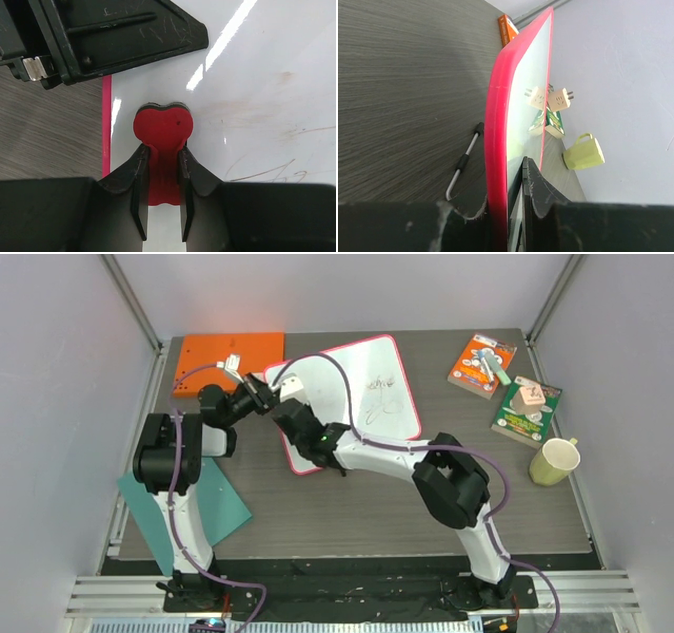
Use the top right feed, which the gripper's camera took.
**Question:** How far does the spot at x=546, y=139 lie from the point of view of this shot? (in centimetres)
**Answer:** 65.8 cm

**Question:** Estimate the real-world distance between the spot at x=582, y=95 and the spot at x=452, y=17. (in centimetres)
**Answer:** 53.2 cm

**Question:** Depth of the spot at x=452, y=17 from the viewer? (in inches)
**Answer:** 16.9 in

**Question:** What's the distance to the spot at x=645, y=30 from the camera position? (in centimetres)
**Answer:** 71.1 cm

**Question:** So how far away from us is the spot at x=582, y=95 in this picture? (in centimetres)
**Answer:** 81.3 cm

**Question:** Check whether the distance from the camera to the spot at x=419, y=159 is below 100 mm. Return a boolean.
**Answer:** false

